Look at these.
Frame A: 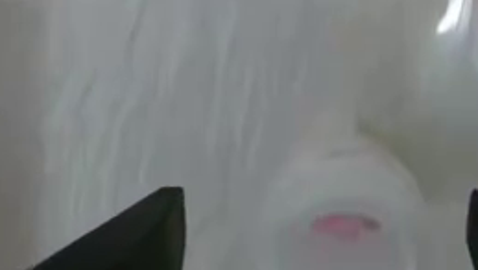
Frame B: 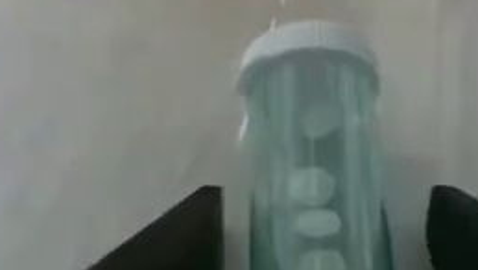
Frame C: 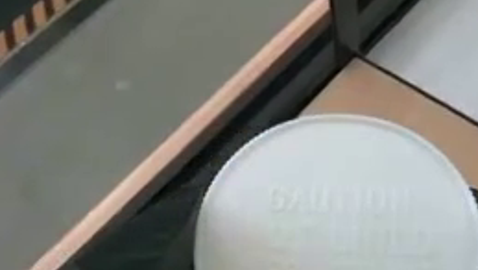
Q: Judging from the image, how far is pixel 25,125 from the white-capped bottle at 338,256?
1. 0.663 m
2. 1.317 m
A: 2
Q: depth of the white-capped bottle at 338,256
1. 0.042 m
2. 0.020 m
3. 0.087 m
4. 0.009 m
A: 3
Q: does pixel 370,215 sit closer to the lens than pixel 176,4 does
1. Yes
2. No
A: 1
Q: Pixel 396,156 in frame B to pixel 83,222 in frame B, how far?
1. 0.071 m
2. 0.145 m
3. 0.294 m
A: 1
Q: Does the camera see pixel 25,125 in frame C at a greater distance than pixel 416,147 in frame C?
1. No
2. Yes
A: 2
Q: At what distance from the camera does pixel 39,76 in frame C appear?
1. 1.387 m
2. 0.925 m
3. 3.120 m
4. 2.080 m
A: 1
